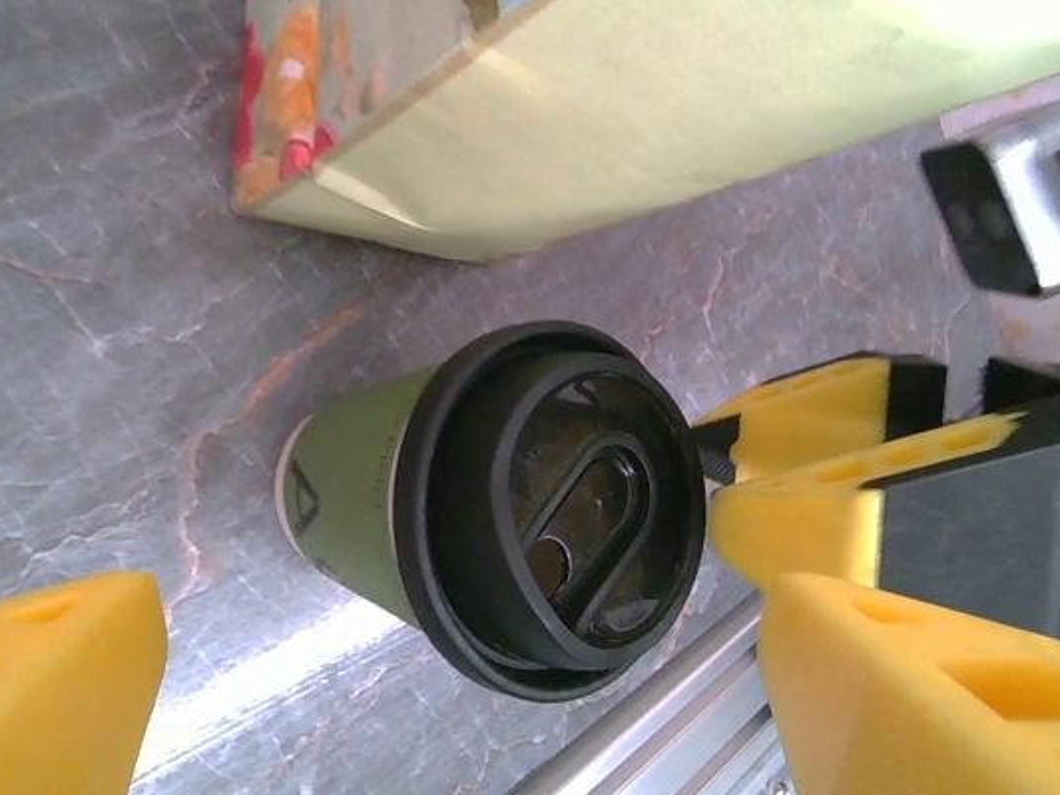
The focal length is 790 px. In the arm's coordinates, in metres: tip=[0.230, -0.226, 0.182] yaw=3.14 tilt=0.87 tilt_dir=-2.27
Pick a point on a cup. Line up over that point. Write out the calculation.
Cup: at (511, 527)
Where the gripper would land: (118, 522)
Offset right in the image ≈ 0.044 m
Offset up in the image ≈ 0.004 m
Image right, in the arm's axes = (cos(yaw), sin(yaw)) = (cos(3.14), sin(3.14)) = (-1.000, 0.002)
Image up, in the arm's axes = (-sin(yaw), cos(yaw)) = (-0.002, -1.000)
Move = offset right × image right + offset up × image up = 0.044 × (-1.000, 0.002) + 0.004 × (-0.002, -1.000) = (-0.044, -0.004) m
Target = tip + move = (0.230, -0.226) + (-0.044, -0.004) = (0.186, -0.230) m
Distance to move = √((-0.044)² + (-0.004)²) = 0.044 m
Lined up before the move (within 0.02 m)? 0.044 ≥ 0.02, so no
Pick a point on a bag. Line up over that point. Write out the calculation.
Bag: at (660, 58)
Where the gripper would land: (118, 522)
Offset right in the image ≈ 0.058 m
Offset up in the image ≈ 0.093 m
Image right, in the arm's axes = (cos(yaw), sin(yaw)) = (cos(3.14), sin(3.14)) = (-1.000, 0.002)
Image up, in the arm's axes = (-sin(yaw), cos(yaw)) = (-0.002, -1.000)
Move = offset right × image right + offset up × image up = 0.058 × (-1.000, 0.002) + 0.093 × (-0.002, -1.000) = (-0.058, -0.093) m
Target = tip + move = (0.230, -0.226) + (-0.058, -0.093) = (0.172, -0.319) m
Distance to move = √((-0.058)² + (-0.093)²) = 0.110 m
Lined up before the move (within 0.02 m)? 0.110 ≥ 0.02, so no
